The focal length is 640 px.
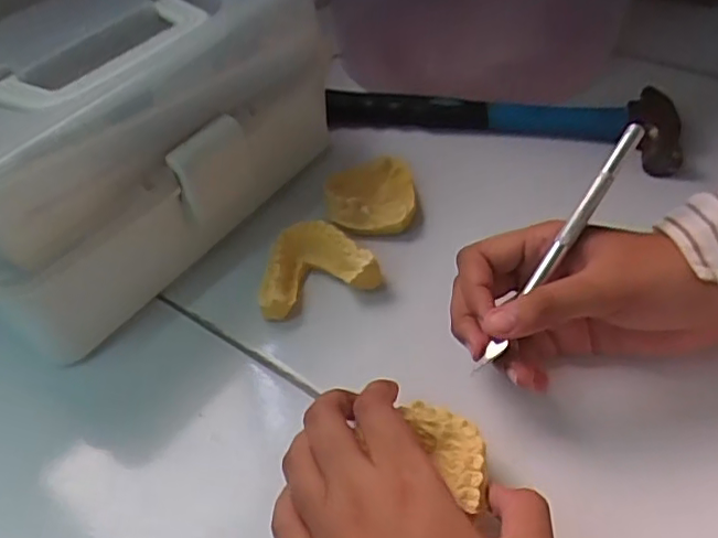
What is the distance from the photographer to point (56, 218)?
30.2 centimetres

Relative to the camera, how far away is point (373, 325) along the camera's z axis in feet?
1.216

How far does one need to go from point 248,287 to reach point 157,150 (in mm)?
97

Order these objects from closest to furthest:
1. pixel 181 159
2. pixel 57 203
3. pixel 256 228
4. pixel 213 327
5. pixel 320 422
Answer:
pixel 320 422
pixel 57 203
pixel 181 159
pixel 213 327
pixel 256 228

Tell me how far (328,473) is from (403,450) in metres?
0.032

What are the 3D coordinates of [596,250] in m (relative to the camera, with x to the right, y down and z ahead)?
(0.106, -0.008, 0.294)

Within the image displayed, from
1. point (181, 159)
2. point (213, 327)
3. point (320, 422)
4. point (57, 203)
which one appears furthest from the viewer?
point (213, 327)

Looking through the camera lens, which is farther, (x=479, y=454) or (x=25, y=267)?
(x=25, y=267)

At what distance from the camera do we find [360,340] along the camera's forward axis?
37.1cm

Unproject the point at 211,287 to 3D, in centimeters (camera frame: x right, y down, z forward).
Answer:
(-8.9, 1.1, 38.2)

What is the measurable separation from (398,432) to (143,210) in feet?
0.579

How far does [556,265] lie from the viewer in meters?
0.301

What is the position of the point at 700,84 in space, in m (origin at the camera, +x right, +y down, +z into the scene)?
(0.241, -0.131, 0.471)

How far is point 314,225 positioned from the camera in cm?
38.2

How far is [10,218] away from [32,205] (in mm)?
12

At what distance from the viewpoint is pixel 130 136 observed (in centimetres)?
31.9

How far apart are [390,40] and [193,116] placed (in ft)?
0.402

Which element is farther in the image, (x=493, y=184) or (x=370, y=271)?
(x=493, y=184)

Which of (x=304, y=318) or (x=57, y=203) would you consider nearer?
(x=57, y=203)

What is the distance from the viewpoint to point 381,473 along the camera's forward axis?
246 millimetres

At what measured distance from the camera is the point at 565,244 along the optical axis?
0.988ft

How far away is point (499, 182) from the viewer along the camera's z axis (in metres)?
0.460

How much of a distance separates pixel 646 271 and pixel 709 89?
266 mm
